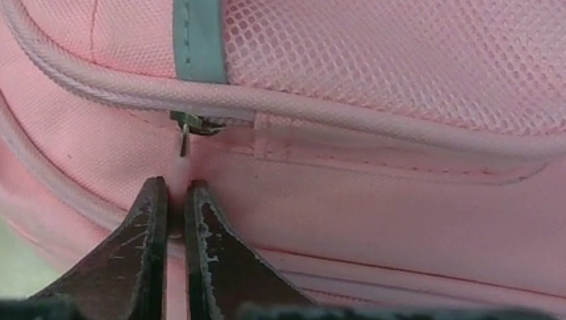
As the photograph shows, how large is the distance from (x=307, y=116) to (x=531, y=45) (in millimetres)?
52

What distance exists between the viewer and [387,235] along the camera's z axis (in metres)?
0.141

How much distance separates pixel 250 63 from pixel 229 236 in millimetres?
35

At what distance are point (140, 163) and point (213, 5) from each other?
4.7cm

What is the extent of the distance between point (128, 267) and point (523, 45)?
95mm

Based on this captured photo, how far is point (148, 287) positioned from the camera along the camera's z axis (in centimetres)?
8.4

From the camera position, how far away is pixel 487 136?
0.122 meters

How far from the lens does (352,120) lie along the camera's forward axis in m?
0.118

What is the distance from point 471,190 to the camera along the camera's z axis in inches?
5.43

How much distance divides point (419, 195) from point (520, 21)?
4.4cm

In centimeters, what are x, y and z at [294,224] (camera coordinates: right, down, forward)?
(0.2, 1.5, 14.0)

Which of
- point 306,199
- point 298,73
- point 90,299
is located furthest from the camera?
point 306,199

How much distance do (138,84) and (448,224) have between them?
78mm

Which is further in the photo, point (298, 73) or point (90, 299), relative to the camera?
point (298, 73)

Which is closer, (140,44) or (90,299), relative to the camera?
(90,299)

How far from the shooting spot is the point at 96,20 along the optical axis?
12.3 centimetres

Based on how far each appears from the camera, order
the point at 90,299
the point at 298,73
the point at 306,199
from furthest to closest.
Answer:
the point at 306,199 > the point at 298,73 > the point at 90,299

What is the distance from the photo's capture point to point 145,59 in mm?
118

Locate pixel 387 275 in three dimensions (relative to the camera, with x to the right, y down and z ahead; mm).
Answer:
(24, 27, 143)

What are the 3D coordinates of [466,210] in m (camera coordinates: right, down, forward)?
(0.041, 0.011, 0.140)

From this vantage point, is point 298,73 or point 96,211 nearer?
point 298,73

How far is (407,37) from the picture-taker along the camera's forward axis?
126mm

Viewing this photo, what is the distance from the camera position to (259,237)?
0.141 meters
